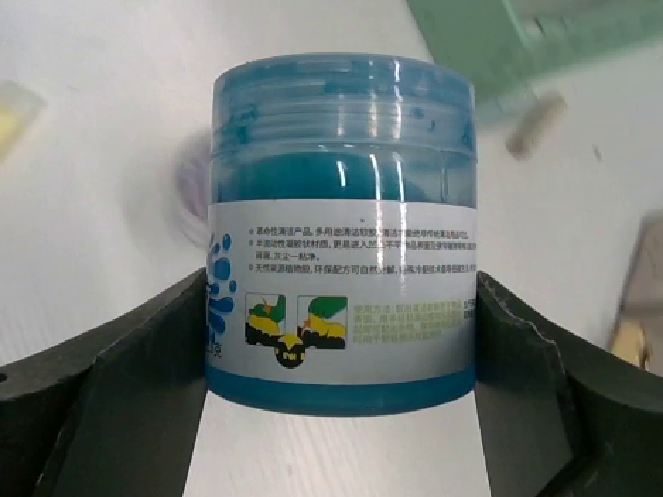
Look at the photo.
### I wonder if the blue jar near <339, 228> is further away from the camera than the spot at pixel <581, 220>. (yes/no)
No

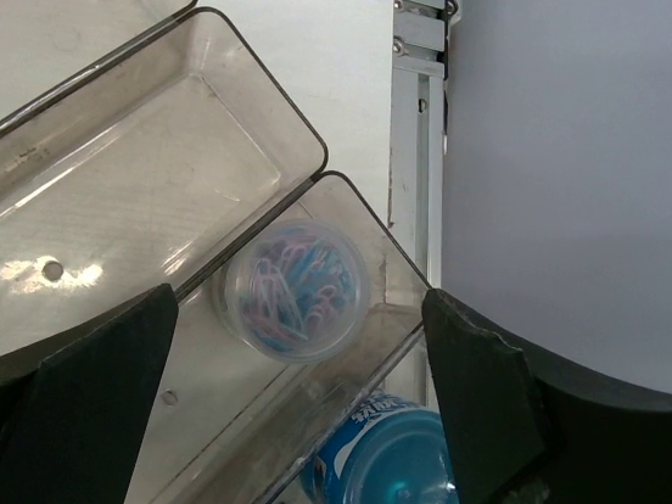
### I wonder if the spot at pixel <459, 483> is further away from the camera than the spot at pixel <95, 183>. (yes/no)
No

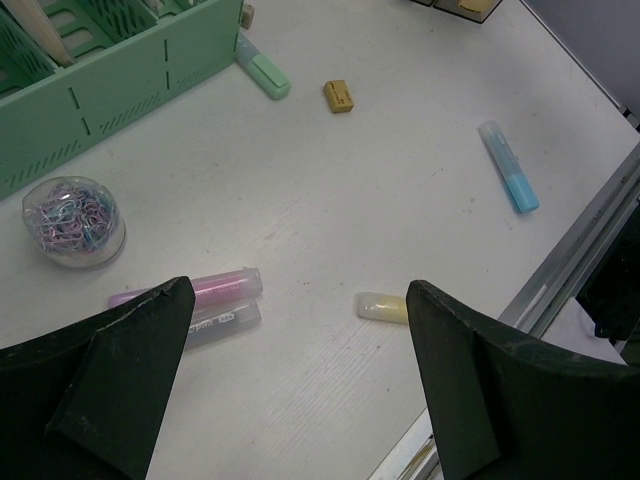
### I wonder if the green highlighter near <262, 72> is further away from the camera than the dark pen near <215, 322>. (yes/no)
Yes

